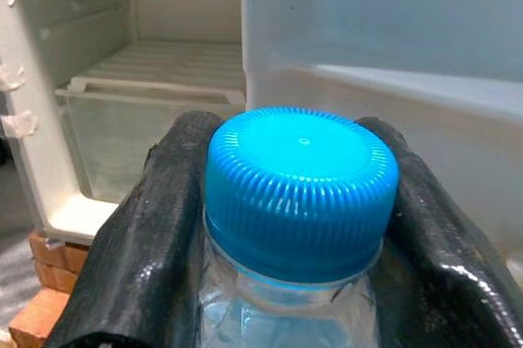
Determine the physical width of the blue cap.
Somewhere near 3.0 cm.

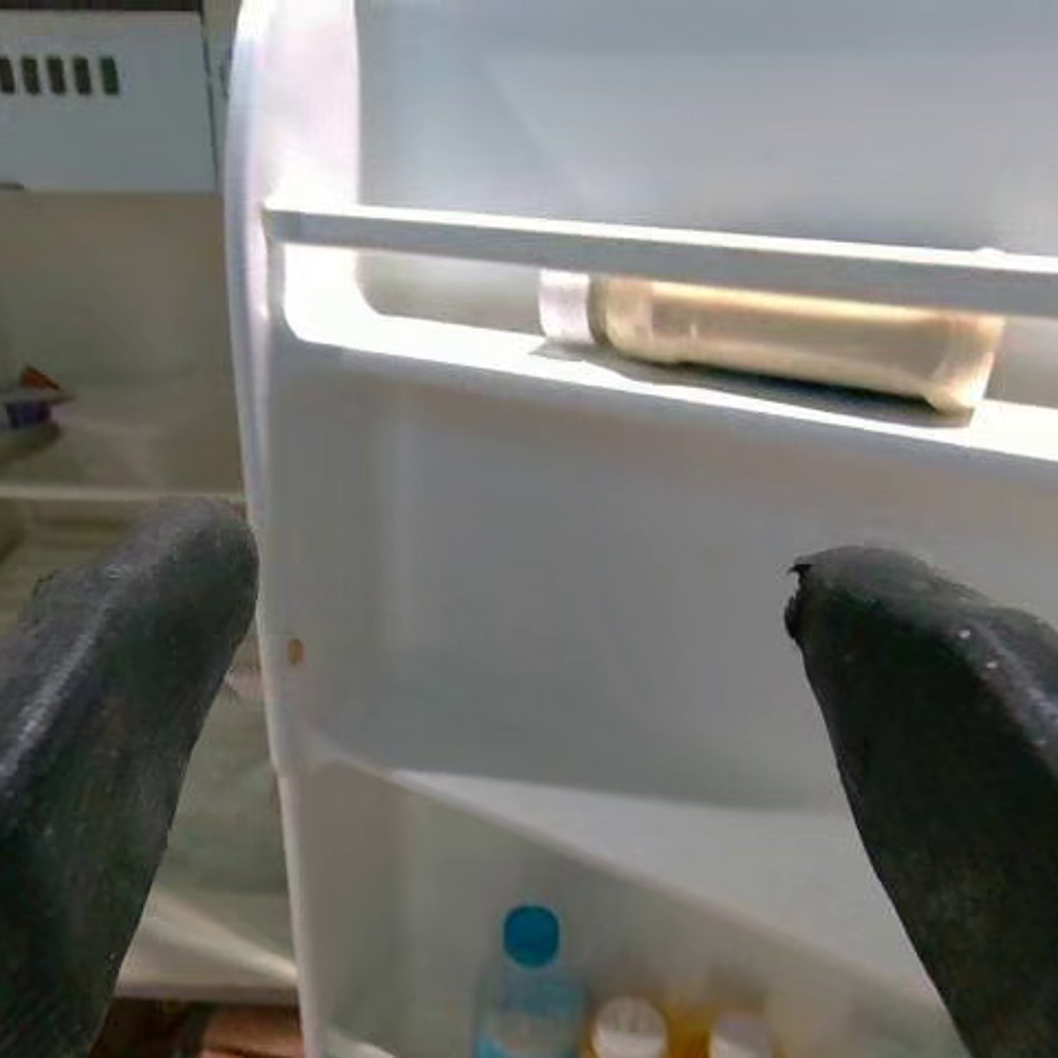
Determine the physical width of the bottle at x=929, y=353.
Somewhere near 2.3 cm.

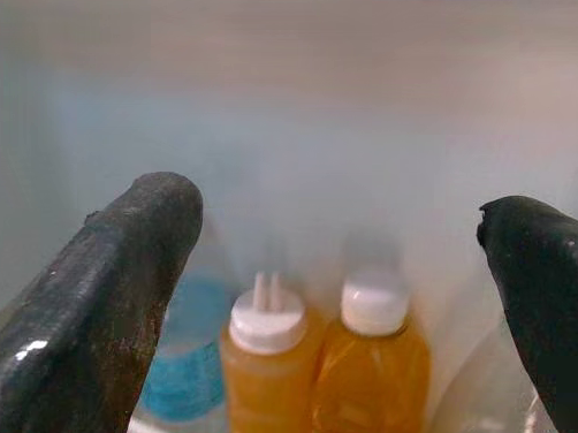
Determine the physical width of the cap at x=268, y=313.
Somewhere near 3.7 cm.

